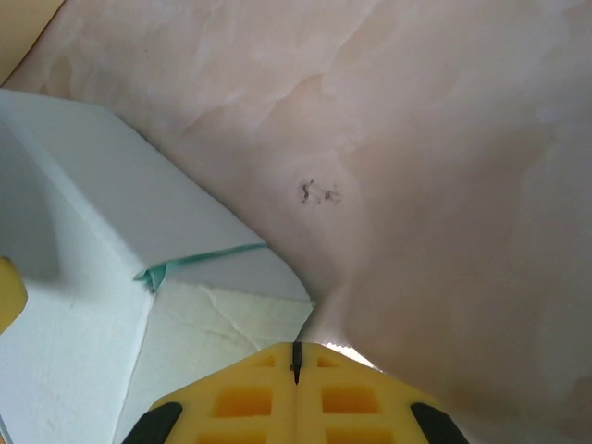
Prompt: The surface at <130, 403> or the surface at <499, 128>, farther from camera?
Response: surface at <130, 403>

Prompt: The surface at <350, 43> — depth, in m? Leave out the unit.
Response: 0.090

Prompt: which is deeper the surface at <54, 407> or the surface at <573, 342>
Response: surface at <54, 407>

